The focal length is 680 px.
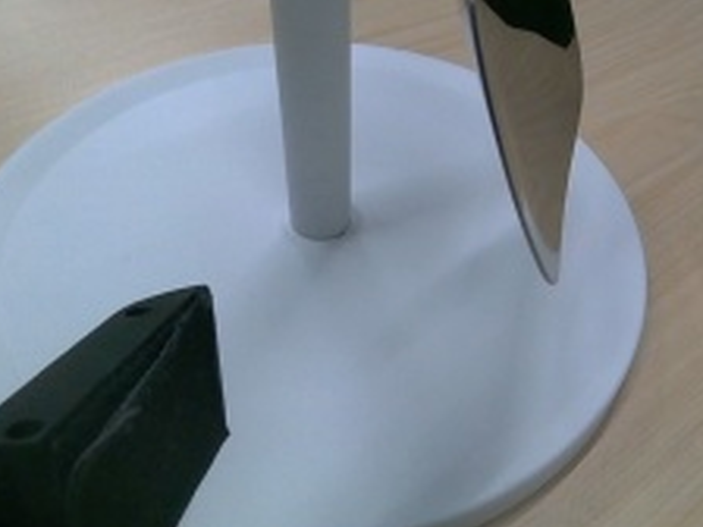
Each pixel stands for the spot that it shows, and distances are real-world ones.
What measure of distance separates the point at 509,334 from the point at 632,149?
12.1cm

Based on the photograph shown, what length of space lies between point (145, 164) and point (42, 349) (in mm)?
76

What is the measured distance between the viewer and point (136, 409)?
7.6cm

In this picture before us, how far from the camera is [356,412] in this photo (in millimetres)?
175

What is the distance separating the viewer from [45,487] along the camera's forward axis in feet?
0.211

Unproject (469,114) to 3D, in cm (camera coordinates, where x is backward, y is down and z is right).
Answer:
(-25.9, -5.7, 4.6)

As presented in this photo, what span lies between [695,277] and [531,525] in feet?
0.355

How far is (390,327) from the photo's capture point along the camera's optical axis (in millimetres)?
193

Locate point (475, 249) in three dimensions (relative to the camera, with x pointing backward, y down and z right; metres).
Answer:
(-0.213, -0.004, 0.040)

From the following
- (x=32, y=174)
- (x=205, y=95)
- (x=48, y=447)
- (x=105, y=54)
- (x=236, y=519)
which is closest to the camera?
(x=48, y=447)

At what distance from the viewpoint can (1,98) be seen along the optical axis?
283mm

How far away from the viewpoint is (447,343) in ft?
0.620

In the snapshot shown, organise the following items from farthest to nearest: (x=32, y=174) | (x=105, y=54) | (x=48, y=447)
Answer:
(x=105, y=54) → (x=32, y=174) → (x=48, y=447)

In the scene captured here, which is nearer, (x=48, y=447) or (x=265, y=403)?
(x=48, y=447)

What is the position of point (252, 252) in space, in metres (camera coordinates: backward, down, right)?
(-0.212, -0.003, -0.029)

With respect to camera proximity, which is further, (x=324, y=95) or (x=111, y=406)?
(x=324, y=95)

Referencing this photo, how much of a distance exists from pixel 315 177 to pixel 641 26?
9.02 inches

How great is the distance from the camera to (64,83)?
0.291 metres

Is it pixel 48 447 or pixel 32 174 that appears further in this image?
pixel 32 174

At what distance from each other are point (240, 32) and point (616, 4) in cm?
19.5

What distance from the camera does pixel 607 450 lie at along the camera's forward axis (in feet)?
0.578

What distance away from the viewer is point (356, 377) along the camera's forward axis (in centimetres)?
18.2

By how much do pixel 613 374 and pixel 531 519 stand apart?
0.151ft
